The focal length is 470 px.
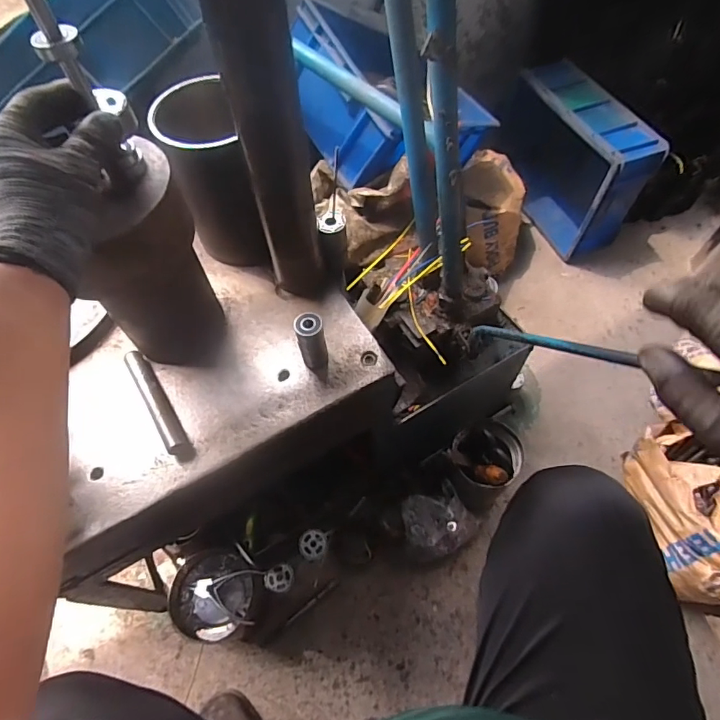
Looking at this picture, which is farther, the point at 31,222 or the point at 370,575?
the point at 370,575

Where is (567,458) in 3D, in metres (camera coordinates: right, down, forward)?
(0.416, 0.197, 0.949)

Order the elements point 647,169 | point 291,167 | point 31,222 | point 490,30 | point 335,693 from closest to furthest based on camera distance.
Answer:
point 31,222, point 291,167, point 335,693, point 647,169, point 490,30

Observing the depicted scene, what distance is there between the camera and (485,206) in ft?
3.48

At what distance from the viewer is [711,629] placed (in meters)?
0.78

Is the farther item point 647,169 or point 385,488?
point 647,169

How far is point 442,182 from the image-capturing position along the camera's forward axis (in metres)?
0.53

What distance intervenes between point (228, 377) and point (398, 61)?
0.39 m

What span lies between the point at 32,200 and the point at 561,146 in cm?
116.0

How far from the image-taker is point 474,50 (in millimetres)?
1249

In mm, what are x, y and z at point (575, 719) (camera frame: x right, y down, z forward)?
(180, 301, 396)

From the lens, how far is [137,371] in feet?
1.79

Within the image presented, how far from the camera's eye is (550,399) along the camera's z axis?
1023mm

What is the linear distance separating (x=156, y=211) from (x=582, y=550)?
1.612 ft

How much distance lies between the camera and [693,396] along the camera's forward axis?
0.26 meters

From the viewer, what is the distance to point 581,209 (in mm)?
1177

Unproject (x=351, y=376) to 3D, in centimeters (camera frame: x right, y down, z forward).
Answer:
(-1.0, 2.0, 56.2)

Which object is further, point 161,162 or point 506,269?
point 506,269

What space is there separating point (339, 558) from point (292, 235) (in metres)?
0.60

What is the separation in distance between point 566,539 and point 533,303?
0.80 metres

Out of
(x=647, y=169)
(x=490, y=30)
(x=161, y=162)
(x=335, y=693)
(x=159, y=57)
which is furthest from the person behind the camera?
(x=490, y=30)

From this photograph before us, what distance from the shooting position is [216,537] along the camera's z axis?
33.38 inches

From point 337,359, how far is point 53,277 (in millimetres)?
317
